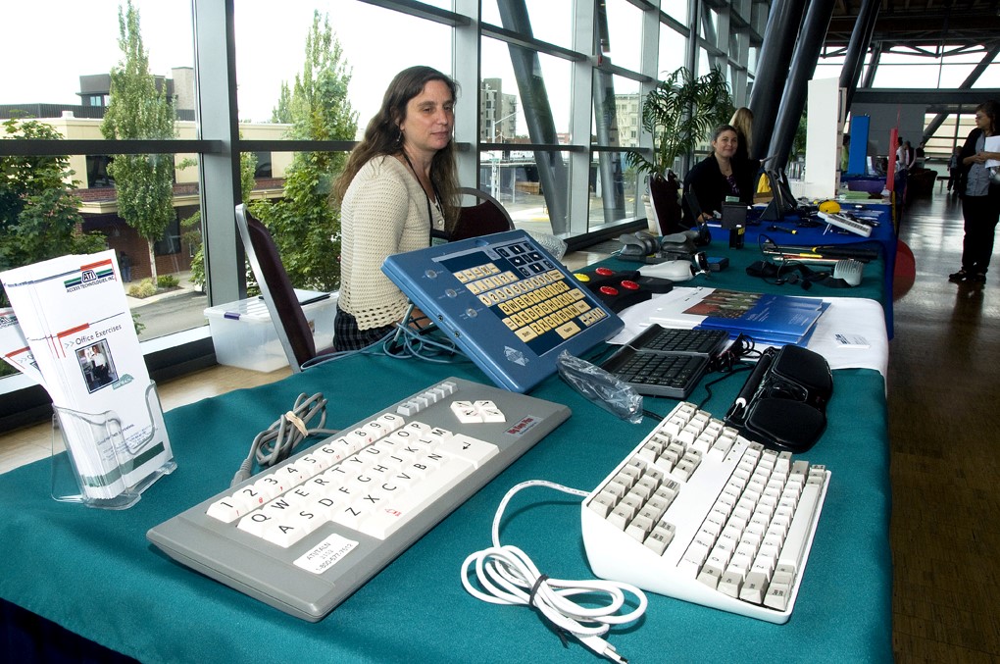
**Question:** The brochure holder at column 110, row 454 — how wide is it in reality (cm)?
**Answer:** 11.6

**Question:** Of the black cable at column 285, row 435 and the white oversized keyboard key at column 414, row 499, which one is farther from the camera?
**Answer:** black cable

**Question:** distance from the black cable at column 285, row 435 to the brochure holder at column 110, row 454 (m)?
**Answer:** 0.170

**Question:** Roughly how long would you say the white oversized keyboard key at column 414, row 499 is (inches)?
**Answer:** 4.4

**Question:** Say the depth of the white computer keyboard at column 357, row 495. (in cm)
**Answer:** 89.7

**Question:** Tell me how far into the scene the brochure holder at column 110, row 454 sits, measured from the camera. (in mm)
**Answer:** 978

